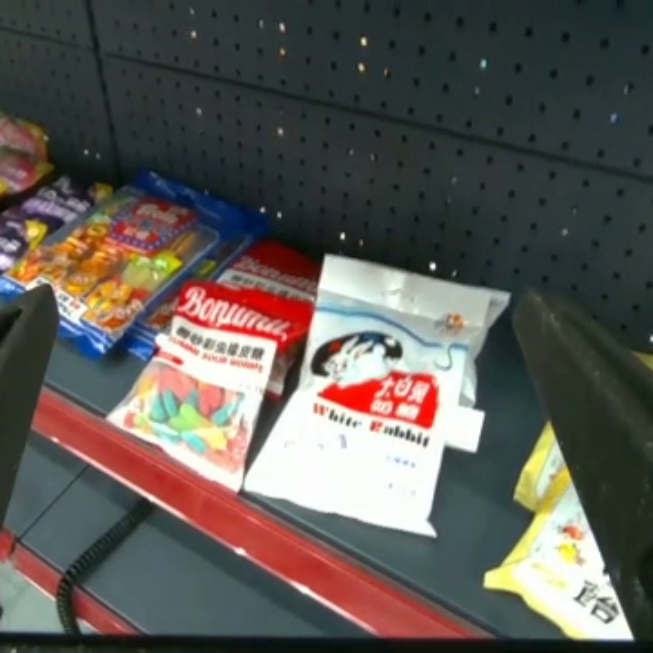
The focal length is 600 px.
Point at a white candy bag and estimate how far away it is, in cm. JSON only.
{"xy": [378, 410], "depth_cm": 44.1}
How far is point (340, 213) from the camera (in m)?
0.594
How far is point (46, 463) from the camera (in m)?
0.909
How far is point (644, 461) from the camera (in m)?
0.084
